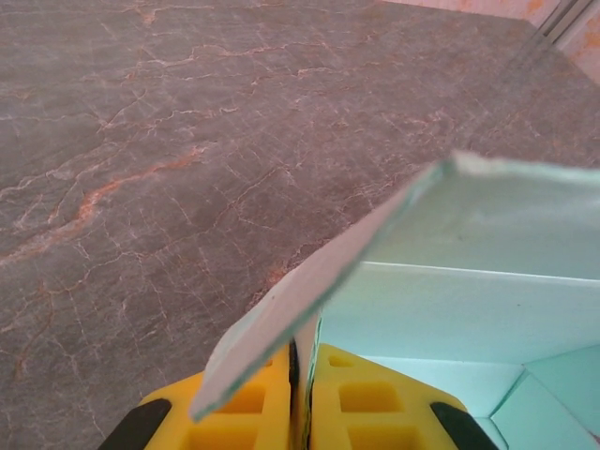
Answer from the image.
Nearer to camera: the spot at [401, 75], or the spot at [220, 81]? the spot at [220, 81]
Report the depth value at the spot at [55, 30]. approximately 27.5 centimeters
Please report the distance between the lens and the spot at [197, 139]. approximately 25.6 centimeters
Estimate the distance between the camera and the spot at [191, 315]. approximately 18.9 centimeters
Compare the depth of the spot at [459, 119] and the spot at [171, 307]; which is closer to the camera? the spot at [171, 307]
